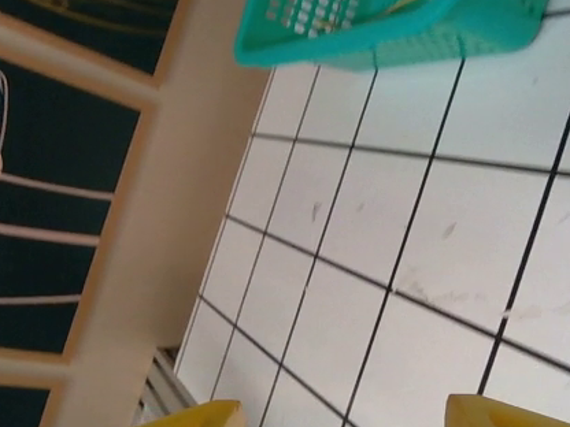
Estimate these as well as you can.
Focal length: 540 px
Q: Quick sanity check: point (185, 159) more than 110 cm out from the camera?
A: no
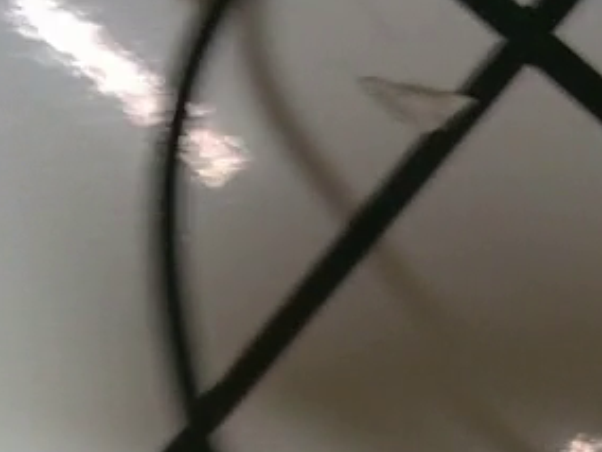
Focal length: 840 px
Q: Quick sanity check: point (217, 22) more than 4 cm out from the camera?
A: yes
